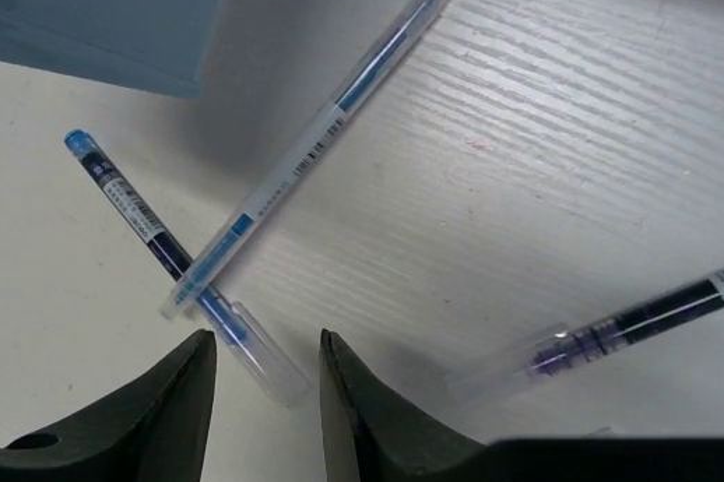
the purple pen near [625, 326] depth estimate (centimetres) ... 16.6
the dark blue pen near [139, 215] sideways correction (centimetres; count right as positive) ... -5.4
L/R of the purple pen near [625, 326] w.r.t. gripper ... right
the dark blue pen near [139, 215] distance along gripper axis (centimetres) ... 7.7
